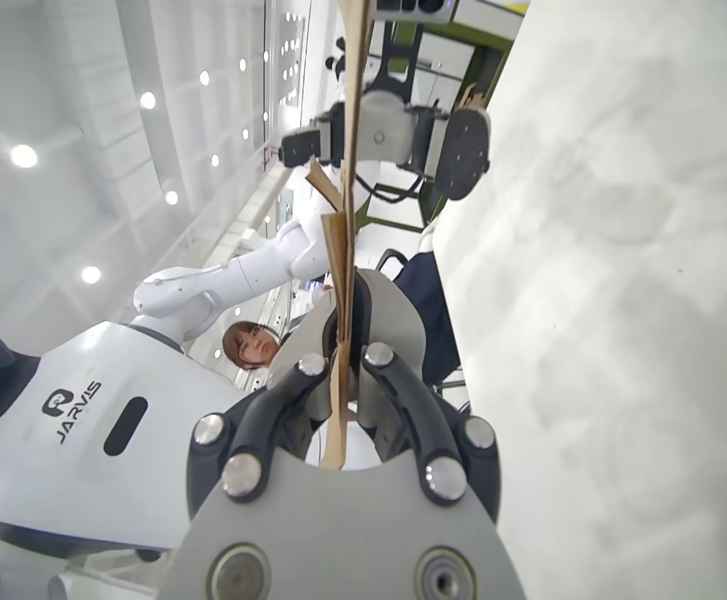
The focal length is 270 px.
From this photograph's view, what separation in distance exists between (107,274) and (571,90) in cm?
512.7

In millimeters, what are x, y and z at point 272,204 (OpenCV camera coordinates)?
(-1874, -1743, 6061)

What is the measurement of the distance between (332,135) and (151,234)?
5.298 metres

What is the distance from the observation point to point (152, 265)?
4348 mm

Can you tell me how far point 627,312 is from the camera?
0.191 meters

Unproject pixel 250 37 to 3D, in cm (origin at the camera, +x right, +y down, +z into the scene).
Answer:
(-204.2, -469.5, 496.3)

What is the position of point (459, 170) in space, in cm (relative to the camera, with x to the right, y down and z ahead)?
(7.2, -7.8, 18.6)

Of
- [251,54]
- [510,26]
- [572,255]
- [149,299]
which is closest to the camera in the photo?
[572,255]

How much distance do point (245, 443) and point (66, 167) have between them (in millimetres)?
4826

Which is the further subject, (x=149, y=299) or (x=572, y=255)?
(x=149, y=299)

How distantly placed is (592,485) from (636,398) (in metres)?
0.080

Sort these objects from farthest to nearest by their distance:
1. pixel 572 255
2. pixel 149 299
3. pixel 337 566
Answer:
pixel 149 299 → pixel 572 255 → pixel 337 566

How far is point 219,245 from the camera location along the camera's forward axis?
5539mm

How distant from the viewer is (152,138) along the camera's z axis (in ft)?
13.251

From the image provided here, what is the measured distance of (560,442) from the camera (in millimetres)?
227

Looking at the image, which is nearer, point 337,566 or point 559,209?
point 337,566

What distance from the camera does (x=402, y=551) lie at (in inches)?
1.77

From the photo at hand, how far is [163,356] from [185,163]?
5333 millimetres

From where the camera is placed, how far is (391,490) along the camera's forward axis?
0.053 m

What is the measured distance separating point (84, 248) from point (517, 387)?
16.193 feet

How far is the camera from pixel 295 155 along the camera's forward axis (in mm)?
182

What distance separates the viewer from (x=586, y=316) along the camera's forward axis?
22.6 centimetres

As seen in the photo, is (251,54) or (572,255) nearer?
(572,255)
